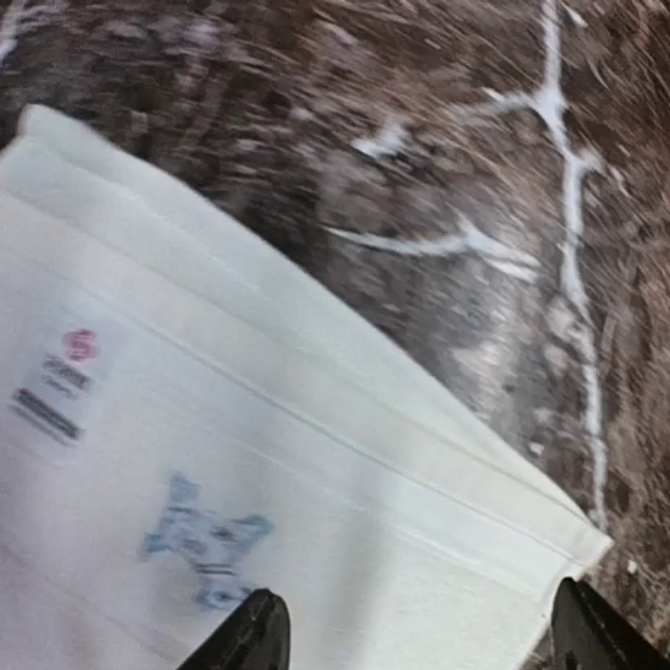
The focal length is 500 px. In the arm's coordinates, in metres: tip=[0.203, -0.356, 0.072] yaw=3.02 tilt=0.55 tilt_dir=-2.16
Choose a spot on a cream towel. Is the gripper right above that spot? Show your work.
Cream towel: pixel (188, 433)
Where the gripper would land: (371, 534)
Gap right in the picture ≈ -0.054 m
Gap up in the picture ≈ 0.034 m
Picture right, in the arm's axes = (cos(yaw), sin(yaw)) = (cos(3.02), sin(3.02)) = (-0.993, 0.121)
Picture up, in the arm's axes = (-sin(yaw), cos(yaw)) = (-0.121, -0.993)
Move = gap right · picture right + gap up · picture up = -0.054 · (-0.993, 0.121) + 0.034 · (-0.121, -0.993) = (0.050, -0.040) m
New position = tip + move = (0.203, -0.356) + (0.050, -0.040) = (0.253, -0.396) m
Length of the move = √(0.050² + (-0.040)²) = 0.064 m
Lined up (within 0.02 m)? 0.064 ≥ 0.02, so no
